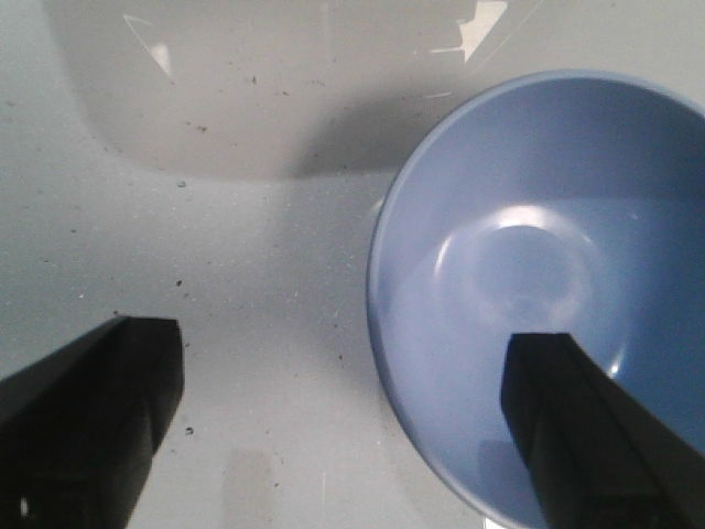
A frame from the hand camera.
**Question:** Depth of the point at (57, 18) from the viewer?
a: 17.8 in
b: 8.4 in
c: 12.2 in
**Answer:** b: 8.4 in

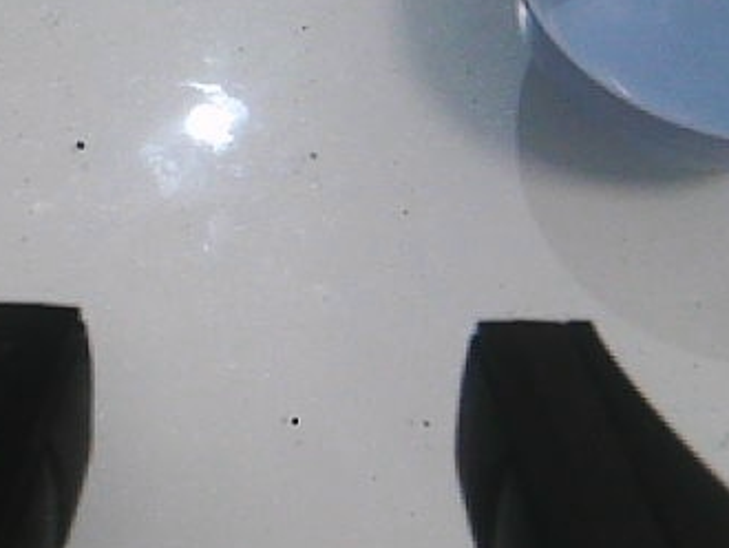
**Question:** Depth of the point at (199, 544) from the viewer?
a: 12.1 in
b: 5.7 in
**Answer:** a: 12.1 in

